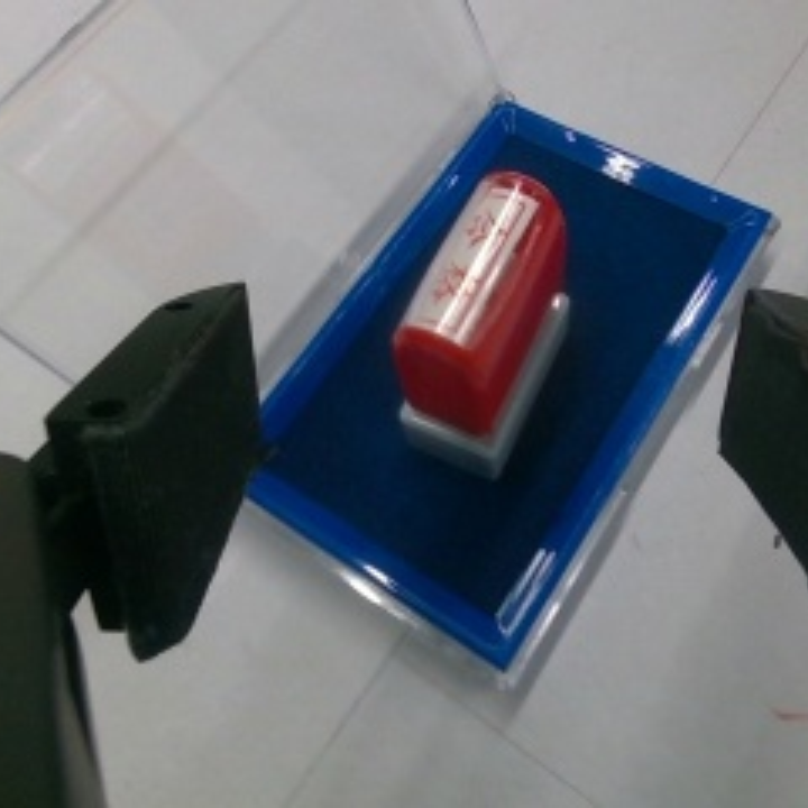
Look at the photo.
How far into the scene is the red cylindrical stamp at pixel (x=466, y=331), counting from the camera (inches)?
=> The camera is 5.3 inches from the red cylindrical stamp at pixel (x=466, y=331).
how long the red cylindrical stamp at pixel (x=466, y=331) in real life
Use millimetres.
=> Looks like 52 millimetres.
